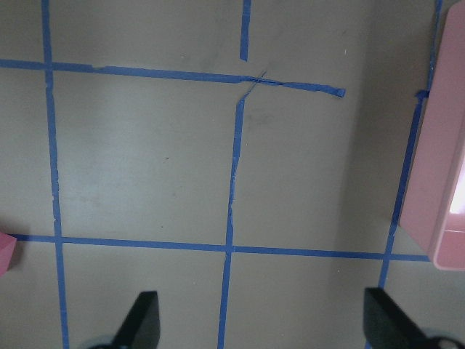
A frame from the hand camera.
Along the gripper's pointing direction, the pink bin at (x=433, y=210) lies ahead of the fingertips by 24.9 centimetres.
With respect to the gripper tips, the lateral displacement of the pink bin at (x=433, y=210) is 22.7 centimetres to the right.
